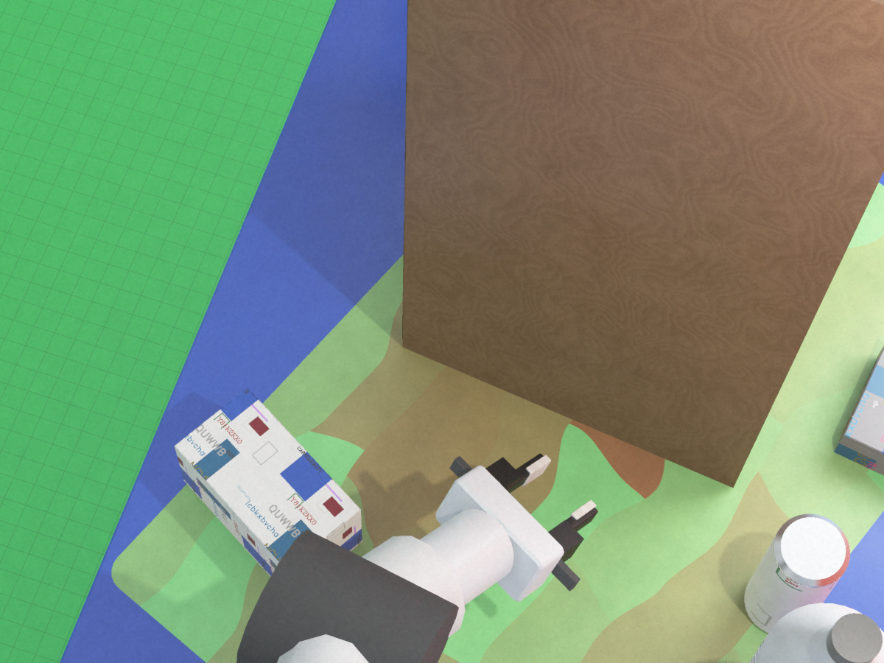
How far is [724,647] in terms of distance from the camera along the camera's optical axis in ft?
4.834

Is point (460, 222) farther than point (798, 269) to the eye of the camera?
Yes

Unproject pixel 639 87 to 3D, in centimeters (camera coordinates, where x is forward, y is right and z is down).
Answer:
(109.4, 10.9, -13.5)

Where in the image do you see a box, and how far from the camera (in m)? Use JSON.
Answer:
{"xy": [264, 482], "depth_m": 1.437}

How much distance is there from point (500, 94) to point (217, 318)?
47.9 cm

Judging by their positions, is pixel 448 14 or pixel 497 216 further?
pixel 497 216

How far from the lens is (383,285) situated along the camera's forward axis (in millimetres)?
1588

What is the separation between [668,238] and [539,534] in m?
0.234

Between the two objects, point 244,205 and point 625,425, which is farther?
point 244,205

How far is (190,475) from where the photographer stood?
147.6 cm

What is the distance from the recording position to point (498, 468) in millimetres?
1376

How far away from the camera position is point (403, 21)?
1691mm

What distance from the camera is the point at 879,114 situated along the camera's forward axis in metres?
1.018

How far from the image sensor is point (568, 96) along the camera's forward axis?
1134 mm

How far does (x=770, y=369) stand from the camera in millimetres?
1323

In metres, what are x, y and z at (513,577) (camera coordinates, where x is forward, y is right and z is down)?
(1.338, 0.048, 0.166)

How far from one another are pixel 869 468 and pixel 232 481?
494 millimetres

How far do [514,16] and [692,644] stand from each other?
0.581m
